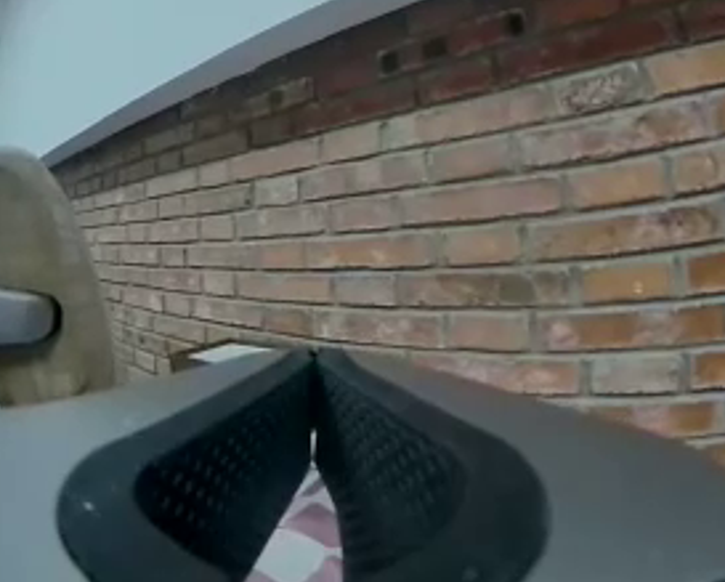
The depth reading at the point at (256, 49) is 21.3 inches.
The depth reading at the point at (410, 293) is 23.7 inches.
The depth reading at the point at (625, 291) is 17.8 inches.
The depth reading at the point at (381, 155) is 22.9 inches.
